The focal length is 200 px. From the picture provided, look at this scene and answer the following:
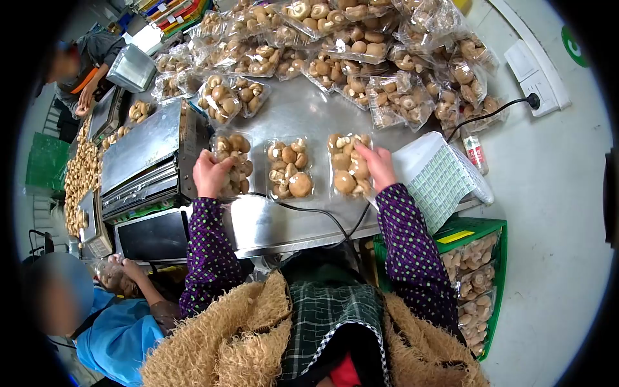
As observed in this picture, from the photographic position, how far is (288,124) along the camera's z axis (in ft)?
1.818

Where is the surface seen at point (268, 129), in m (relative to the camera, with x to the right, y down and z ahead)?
(-0.143, -0.206, 0.557)

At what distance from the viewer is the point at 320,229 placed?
0.536m

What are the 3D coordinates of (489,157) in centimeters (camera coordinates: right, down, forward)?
(55.7, -13.3, 44.4)

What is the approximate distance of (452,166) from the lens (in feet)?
1.514

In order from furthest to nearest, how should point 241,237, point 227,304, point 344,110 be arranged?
point 241,237 → point 344,110 → point 227,304

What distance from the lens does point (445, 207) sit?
1.551 feet

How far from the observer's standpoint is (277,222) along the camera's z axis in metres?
0.532

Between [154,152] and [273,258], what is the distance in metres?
1.042

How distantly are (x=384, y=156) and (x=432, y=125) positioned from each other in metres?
0.309

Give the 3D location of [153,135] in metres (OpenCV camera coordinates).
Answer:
(-0.457, -0.177, 0.394)

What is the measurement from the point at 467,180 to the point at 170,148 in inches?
32.13

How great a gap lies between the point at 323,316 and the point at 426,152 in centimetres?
45.5

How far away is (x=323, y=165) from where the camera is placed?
0.532 metres

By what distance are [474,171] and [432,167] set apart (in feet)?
0.511

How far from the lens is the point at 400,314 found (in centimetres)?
22.2

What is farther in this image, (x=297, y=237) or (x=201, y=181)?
(x=297, y=237)

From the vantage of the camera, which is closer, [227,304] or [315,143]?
[227,304]

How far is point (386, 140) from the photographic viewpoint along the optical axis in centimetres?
56.1

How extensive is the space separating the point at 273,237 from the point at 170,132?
0.408 metres

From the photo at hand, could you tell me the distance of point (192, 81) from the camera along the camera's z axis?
0.537m

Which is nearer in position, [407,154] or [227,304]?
[227,304]

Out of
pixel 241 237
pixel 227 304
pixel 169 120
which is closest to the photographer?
pixel 227 304
